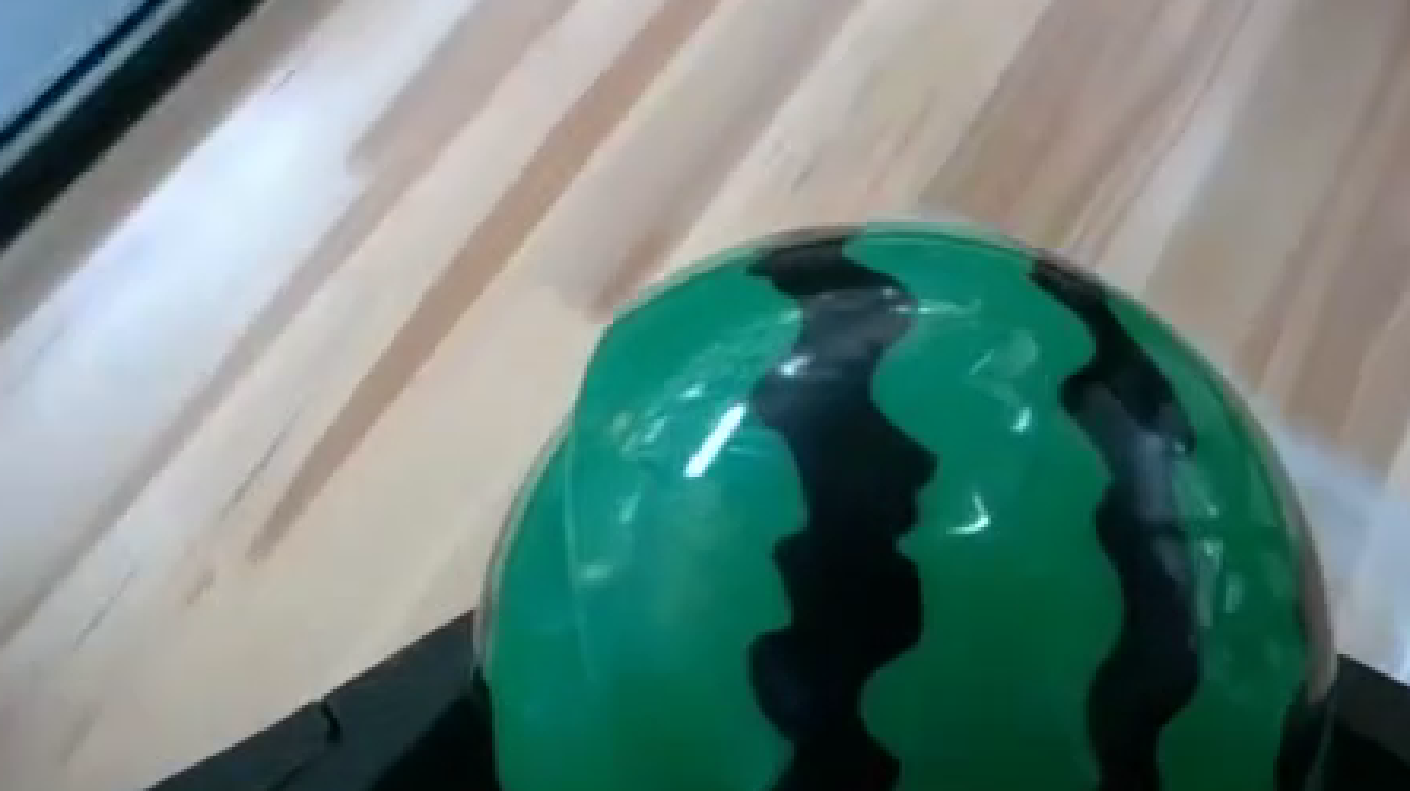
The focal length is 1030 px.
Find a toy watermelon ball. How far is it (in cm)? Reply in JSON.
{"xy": [903, 640], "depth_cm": 6.2}
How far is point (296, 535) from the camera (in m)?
0.292
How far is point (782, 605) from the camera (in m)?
0.063
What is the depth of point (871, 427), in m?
0.064
